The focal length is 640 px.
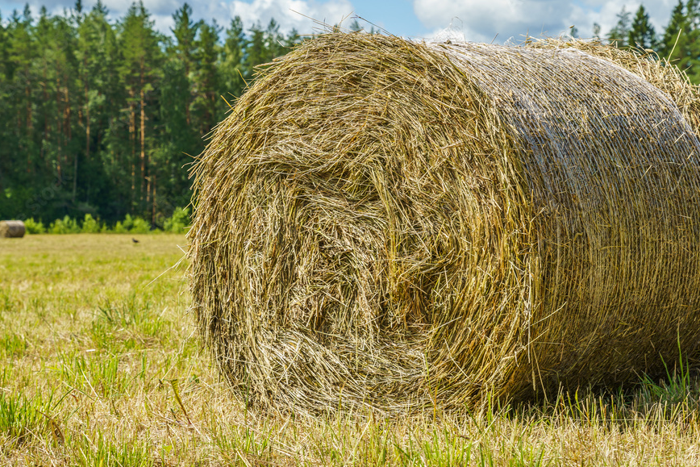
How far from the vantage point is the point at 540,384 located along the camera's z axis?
343 centimetres

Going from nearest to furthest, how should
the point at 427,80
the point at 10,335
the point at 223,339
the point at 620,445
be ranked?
the point at 620,445 < the point at 427,80 < the point at 223,339 < the point at 10,335

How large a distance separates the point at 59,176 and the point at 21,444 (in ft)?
146

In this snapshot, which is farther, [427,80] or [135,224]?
[135,224]

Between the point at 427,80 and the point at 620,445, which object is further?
the point at 427,80

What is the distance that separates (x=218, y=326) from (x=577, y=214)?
8.47 ft

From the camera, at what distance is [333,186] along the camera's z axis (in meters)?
4.02

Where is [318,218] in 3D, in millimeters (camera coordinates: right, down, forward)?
(-198, -93, 4072)

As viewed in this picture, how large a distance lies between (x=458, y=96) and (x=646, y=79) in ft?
6.67

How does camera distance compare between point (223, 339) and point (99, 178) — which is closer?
point (223, 339)

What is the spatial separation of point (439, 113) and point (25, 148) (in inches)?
1813

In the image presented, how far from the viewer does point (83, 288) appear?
8588 mm

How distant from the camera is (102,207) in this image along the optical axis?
4455cm

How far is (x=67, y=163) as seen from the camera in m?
44.4

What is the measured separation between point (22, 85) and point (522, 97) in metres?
48.2

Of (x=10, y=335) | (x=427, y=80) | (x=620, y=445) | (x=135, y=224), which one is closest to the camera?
(x=620, y=445)

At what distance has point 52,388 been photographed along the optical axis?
410cm

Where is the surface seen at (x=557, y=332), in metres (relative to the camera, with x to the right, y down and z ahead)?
(1.06, 0.51, 3.23)

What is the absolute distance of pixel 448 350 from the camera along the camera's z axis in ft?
11.4

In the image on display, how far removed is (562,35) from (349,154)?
233 centimetres

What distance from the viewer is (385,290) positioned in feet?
12.3

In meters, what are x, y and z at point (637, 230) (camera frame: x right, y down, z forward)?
(1.58, -0.02, 3.45)

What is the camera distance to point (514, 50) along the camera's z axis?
4121 millimetres
